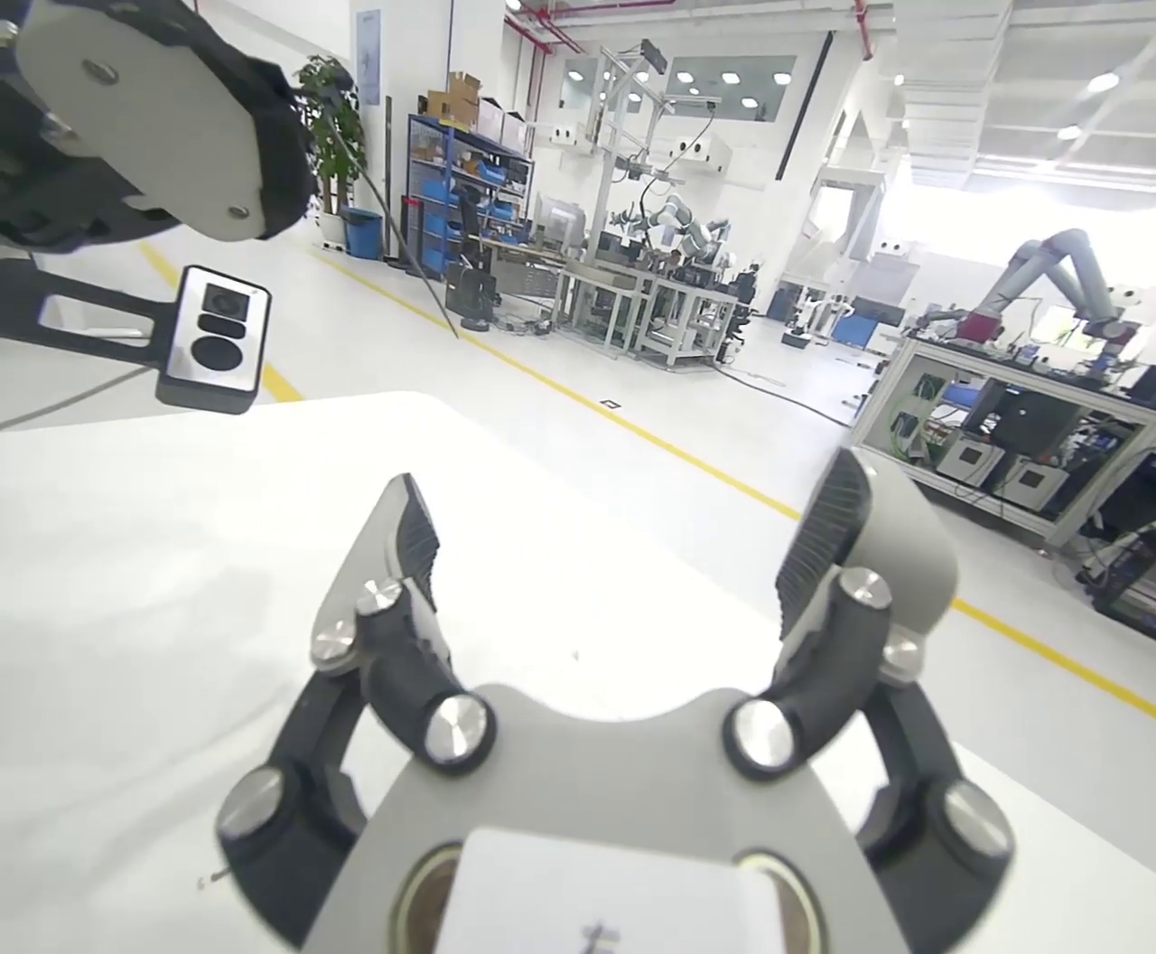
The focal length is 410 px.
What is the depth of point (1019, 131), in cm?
505.0
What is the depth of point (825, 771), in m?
0.302
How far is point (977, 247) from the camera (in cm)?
551.5
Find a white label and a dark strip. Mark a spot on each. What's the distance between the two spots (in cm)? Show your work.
White label: pixel (524, 893), depth ≈ 4.4 cm
Dark strip: pixel (828, 41), depth ≈ 517.7 cm
Difference in the image plane ≈ 596.3 cm
Depth difference = 517.7 - 4.4 = 513.3 cm
Straight-line distance = √(difference in the image plane² + depth difference²) = √(596.3² + 513.3²) = 786.8 cm
